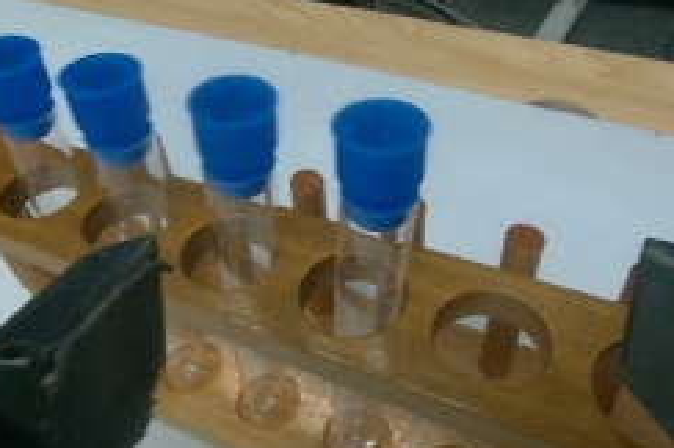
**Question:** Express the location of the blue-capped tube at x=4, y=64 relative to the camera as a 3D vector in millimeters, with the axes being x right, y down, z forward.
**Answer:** (-72, -38, 130)

